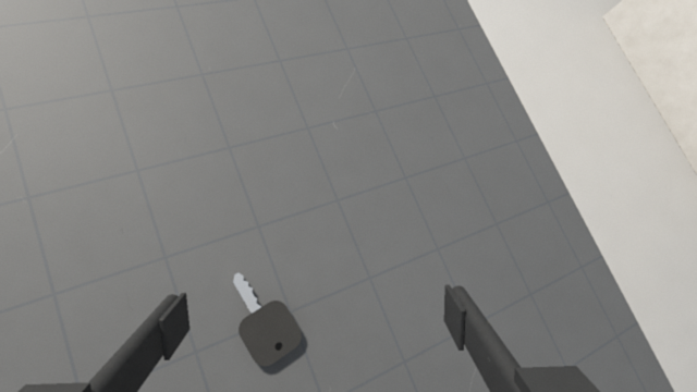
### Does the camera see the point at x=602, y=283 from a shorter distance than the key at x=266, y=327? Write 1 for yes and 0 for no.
0

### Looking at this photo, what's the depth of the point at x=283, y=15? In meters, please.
Roughly 0.283 m

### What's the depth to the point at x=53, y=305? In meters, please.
Roughly 0.194 m

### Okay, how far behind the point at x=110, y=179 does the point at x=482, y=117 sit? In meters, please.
Roughly 0.089 m

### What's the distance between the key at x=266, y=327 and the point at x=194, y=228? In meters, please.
Roughly 0.065 m

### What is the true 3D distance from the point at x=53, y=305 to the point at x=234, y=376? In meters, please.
Roughly 0.090 m

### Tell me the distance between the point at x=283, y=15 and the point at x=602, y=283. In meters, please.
Roughly 0.287 m

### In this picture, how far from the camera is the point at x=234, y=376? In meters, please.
Roughly 0.207 m

